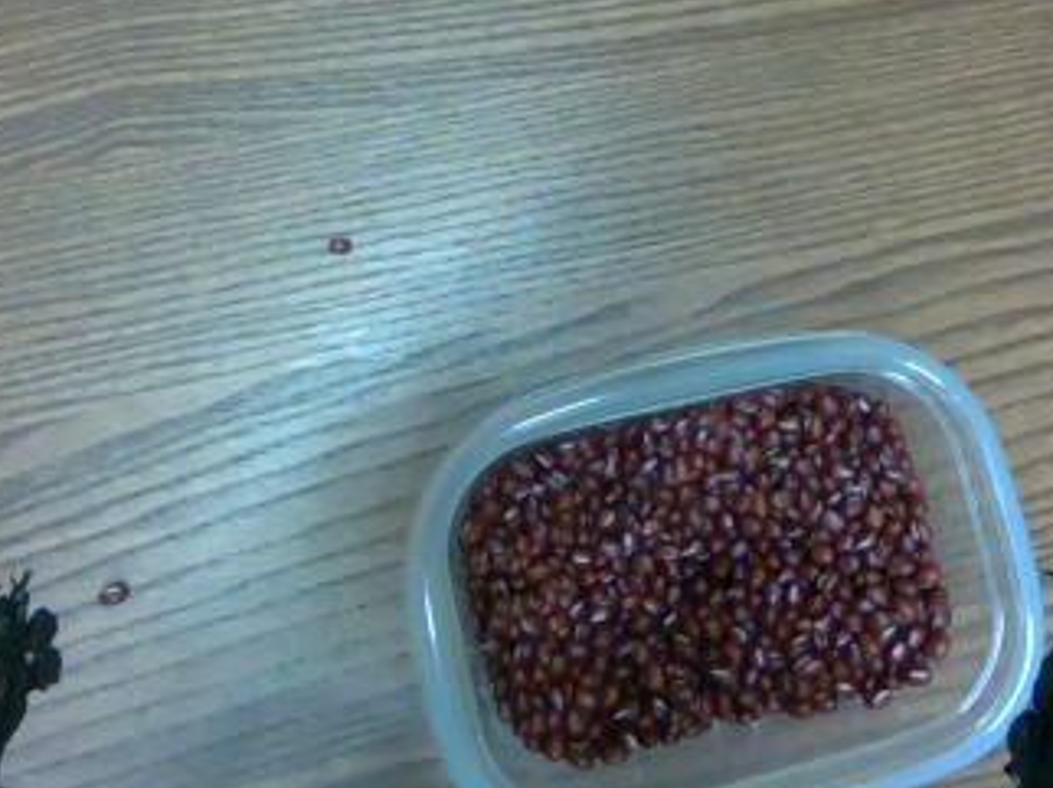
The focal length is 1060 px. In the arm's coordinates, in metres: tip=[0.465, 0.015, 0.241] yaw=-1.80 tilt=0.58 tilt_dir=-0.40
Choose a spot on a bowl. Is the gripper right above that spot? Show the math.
Bowl: at (753, 779)
Where the gripper would land: (468, 486)
Gap right in the image ≈ 0.075 m
Gap up in the image ≈ -0.075 m
Image right, in the arm's axes = (cos(yaw), sin(yaw)) = (cos(-1.80), sin(-1.80)) = (-0.227, -0.974)
Image up, in the arm's axes = (-sin(yaw), cos(yaw)) = (0.974, -0.227)
Move = gap right × image right + gap up × image up = 0.075 × (-0.227, -0.974) + (-0.075) × (0.974, -0.227) = (-0.090, -0.056) m
Target = tip + move = (0.465, 0.015) + (-0.090, -0.056) = (0.375, -0.041) m
Length of the move = √((-0.090)² + (-0.056)²) = 0.106 m
Lined up (within 0.02 m)? 0.106 ≥ 0.02, so no
